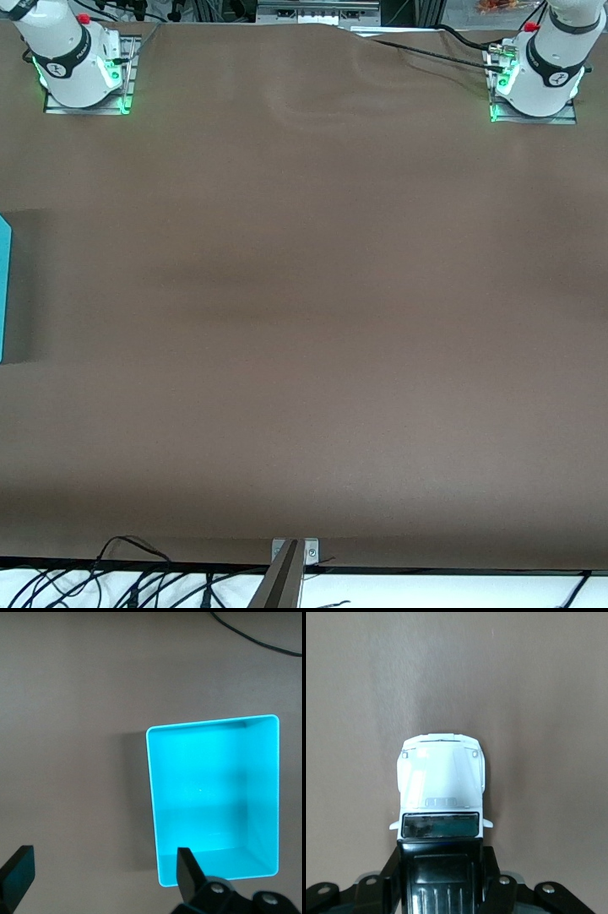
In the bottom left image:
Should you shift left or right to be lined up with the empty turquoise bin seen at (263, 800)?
Right

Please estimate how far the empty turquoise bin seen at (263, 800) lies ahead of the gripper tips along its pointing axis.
About 12.6 in

